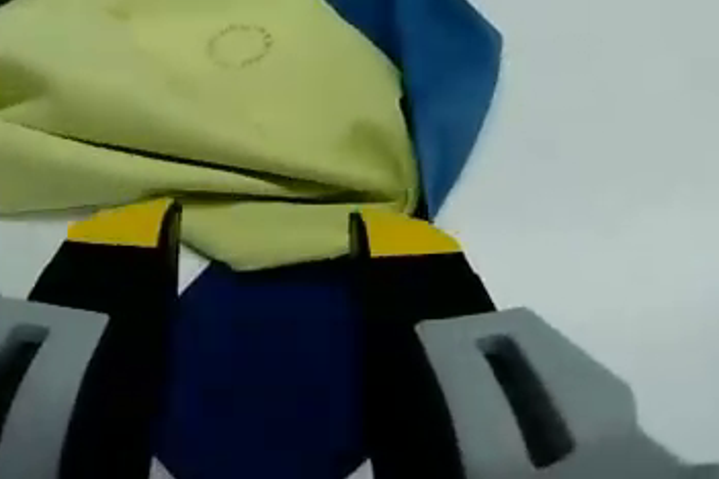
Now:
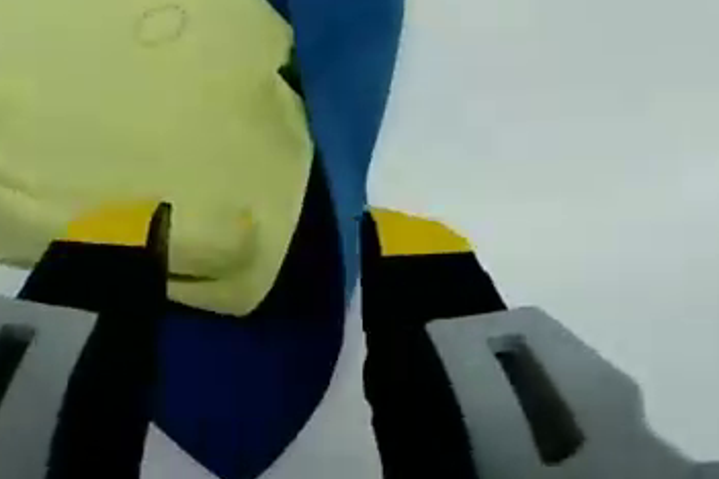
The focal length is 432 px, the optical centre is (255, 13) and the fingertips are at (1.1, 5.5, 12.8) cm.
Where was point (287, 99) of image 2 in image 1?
[396, 132]
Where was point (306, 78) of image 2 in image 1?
[417, 114]
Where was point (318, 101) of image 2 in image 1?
[424, 135]
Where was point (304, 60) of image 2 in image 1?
[414, 96]
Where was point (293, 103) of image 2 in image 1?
[402, 136]
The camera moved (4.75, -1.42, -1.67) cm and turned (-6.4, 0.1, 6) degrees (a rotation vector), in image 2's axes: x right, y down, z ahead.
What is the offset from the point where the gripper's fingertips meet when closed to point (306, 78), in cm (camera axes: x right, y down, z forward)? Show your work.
In image 1: (417, 114)
Lens distortion: too large to triangulate
Depth ≈ 17.0 cm
Right of the camera = (x - centre x) · depth / focal length = (306 - 255) · 17.0 / 432 = 2.0 cm
Down from the camera = (y - centre y) · depth / focal length = (78 - 13) · 17.0 / 432 = 2.6 cm
From the fingertips = (right, down, depth) - fingertips = (2.0, 2.6, 17.0) - (1.1, 5.5, 12.8) = (0.9, -2.9, 4.2) cm
Between the fingers? no
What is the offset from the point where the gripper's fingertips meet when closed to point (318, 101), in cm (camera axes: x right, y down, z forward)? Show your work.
In image 1: (424, 135)
Lens distortion: too large to triangulate
Depth ≈ 16.5 cm
Right of the camera = (x - centre x) · depth / focal length = (318 - 255) · 16.5 / 432 = 2.4 cm
Down from the camera = (y - centre y) · depth / focal length = (101 - 13) · 16.5 / 432 = 3.4 cm
From the fingertips = (right, down, depth) - fingertips = (2.4, 3.4, 16.5) - (1.1, 5.5, 12.8) = (1.3, -2.1, 3.7) cm
Between the fingers? no
